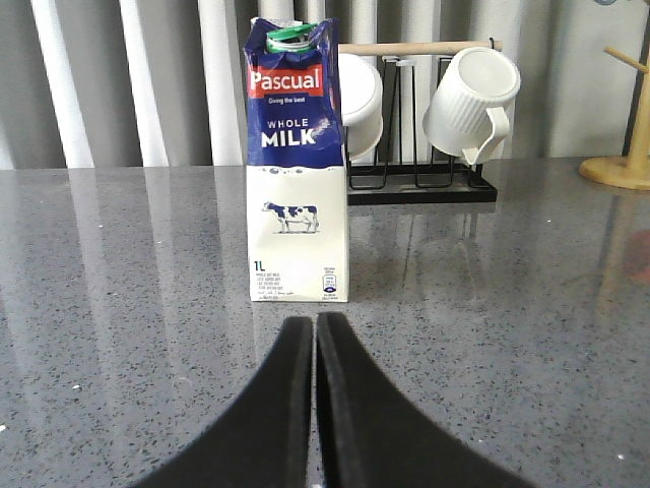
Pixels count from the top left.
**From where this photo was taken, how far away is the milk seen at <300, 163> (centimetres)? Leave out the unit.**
33.1

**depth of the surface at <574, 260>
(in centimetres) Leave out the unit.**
43.8

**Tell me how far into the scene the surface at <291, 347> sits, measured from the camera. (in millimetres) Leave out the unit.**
96

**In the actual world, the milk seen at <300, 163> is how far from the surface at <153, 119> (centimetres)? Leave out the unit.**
47.8

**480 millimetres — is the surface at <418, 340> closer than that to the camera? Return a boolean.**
true

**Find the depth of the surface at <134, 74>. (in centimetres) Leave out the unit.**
71.4

